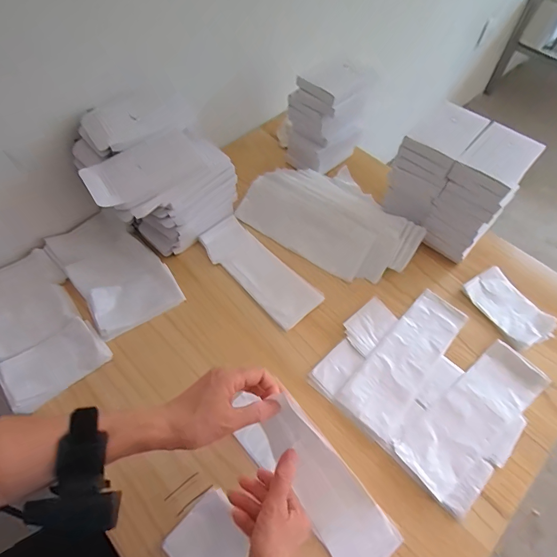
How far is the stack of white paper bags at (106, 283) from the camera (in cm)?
61.6
